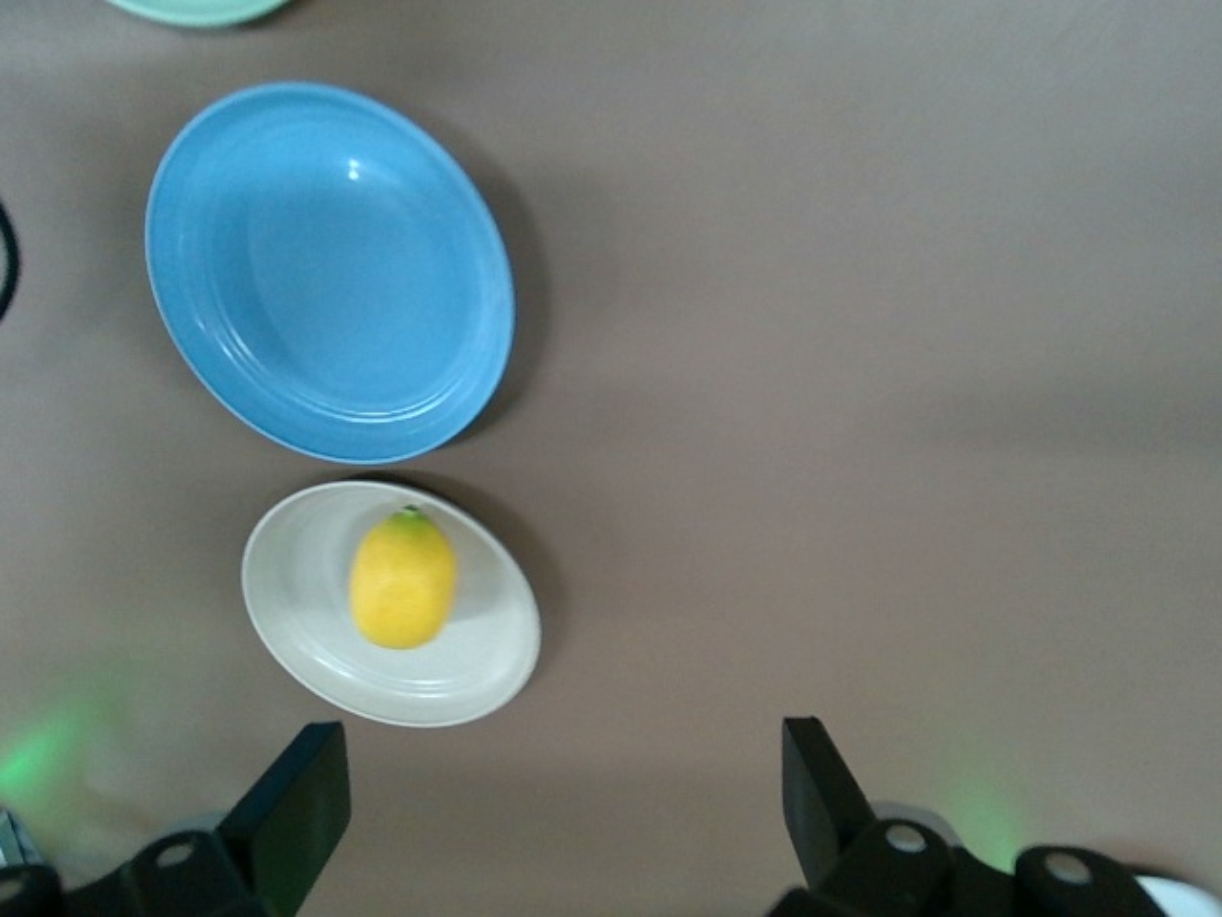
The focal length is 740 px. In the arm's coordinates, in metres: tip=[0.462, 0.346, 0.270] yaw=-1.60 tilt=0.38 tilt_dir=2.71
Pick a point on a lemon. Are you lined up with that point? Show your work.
Lemon: pixel (403, 579)
Where the gripper would land: (665, 353)
Gap right in the image ≈ -0.142 m
Gap up in the image ≈ -0.119 m
Image right, in the arm's axes = (cos(yaw), sin(yaw)) = (cos(-1.60), sin(-1.60)) = (-0.029, -1.000)
Image up, in the arm's axes = (-sin(yaw), cos(yaw)) = (1.000, -0.029)
Move = gap right · image right + gap up · image up = -0.142 · (-0.029, -1.000) + (-0.119) · (1.000, -0.029) = (-0.115, 0.145) m
Goal = tip + move = (0.462, 0.346) + (-0.115, 0.145) = (0.347, 0.491) m
Length of the move = √((-0.115)² + 0.145²) = 0.185 m
Lined up (within 0.02 m)? 0.185 ≥ 0.02, so no
